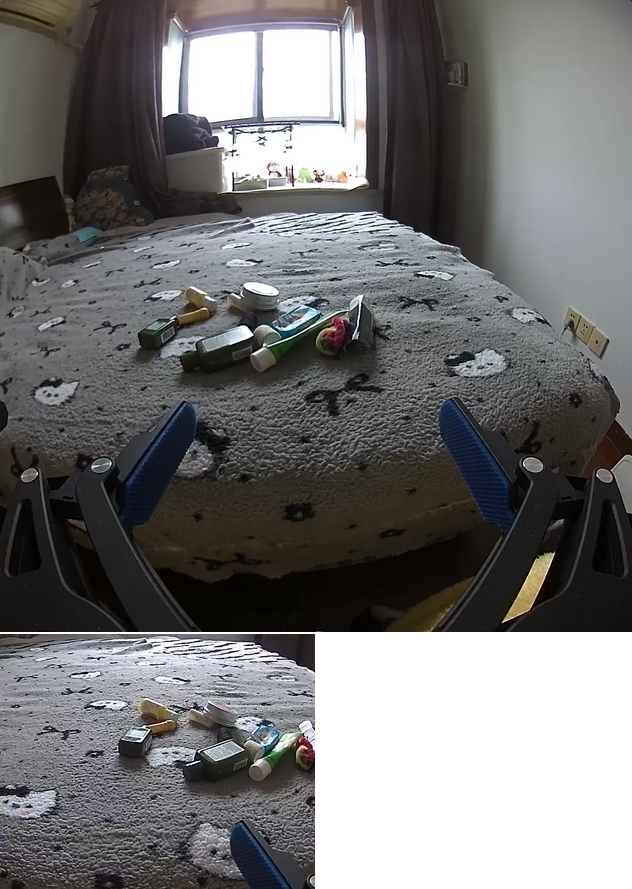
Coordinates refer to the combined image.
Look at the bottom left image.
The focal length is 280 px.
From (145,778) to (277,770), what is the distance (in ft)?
0.674

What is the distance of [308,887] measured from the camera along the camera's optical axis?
0.071m

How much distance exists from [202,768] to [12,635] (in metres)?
1.620

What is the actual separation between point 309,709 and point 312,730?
21.5 cm

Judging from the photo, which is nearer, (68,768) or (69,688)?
(68,768)

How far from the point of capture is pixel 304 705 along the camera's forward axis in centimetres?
65.6

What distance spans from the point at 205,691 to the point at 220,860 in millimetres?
510

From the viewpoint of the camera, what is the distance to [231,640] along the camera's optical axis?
180.0 cm

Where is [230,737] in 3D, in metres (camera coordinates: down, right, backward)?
(-0.041, 0.126, -0.478)

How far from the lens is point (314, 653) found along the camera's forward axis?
175.1 centimetres

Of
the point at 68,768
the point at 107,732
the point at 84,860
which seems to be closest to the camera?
the point at 84,860

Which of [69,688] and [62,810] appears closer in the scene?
[62,810]

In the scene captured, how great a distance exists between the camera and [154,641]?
1375 millimetres

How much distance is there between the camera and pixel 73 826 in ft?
1.008

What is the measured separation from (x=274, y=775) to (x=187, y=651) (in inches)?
36.45

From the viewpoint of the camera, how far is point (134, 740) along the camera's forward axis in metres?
0.429

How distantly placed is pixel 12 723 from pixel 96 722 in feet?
0.601

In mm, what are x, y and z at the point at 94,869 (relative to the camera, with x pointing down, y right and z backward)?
(111, -61, -269)

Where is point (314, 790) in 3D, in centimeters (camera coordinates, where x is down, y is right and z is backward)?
(4.5, 23.4, -37.4)

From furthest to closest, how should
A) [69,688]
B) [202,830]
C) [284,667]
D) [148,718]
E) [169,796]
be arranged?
[284,667] > [69,688] > [148,718] > [169,796] > [202,830]

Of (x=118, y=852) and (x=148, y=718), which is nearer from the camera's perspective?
(x=118, y=852)

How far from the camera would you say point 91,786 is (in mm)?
368

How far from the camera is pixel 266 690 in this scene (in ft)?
2.451
